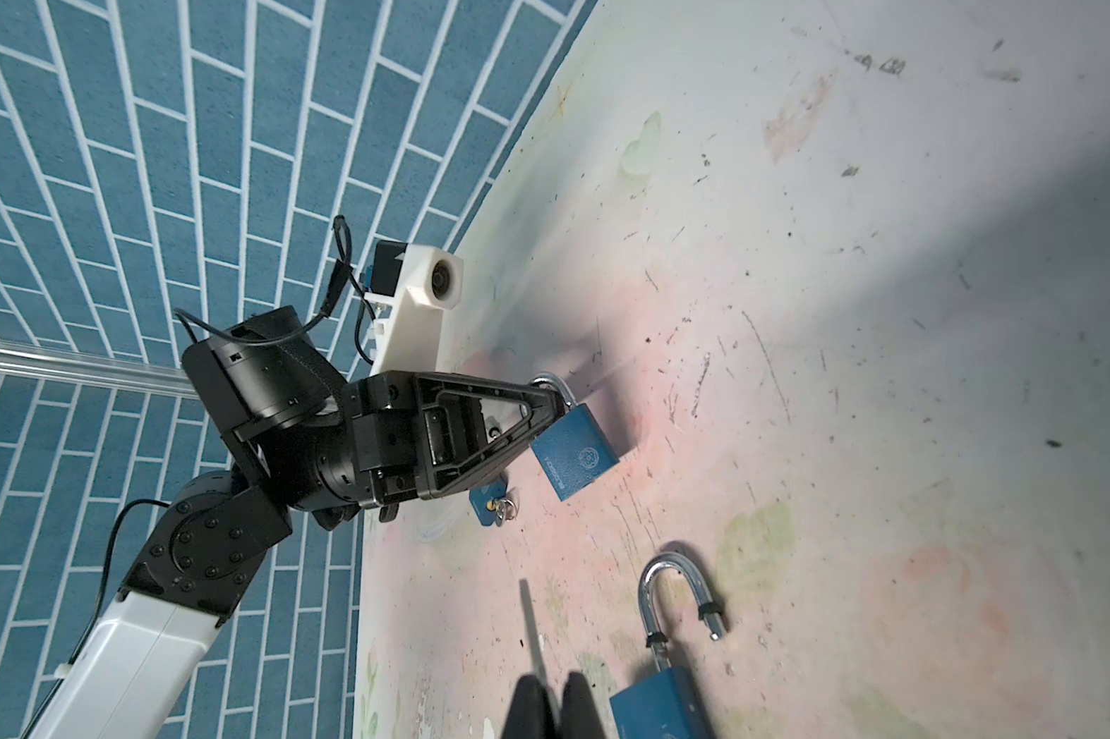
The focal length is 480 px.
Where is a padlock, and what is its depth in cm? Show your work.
Position in the image: (574, 454)
Edge pixels: (532, 449), (591, 414)
Size in pixels = sqrt((591 - 532)^2 + (449 - 414)^2) = 69 px
Actual size: about 3.4 cm
Depth = focal length * actual size / size in pixels = 480 * 3.4 / 69 = 23.7 cm
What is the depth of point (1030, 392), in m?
0.13
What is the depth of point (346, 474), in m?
0.27
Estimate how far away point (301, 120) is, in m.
0.42
